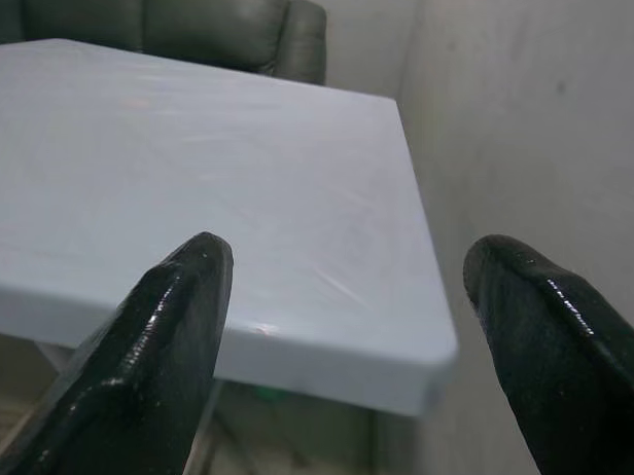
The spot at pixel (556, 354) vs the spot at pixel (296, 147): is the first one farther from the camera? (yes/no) No
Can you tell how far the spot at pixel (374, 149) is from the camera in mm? 476mm
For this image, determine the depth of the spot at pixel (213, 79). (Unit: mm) 735mm
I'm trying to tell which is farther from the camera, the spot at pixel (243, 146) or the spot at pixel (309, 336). The spot at pixel (243, 146)
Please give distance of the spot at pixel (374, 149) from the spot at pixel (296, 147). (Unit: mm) 90mm
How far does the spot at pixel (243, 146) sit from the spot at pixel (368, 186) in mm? 144mm
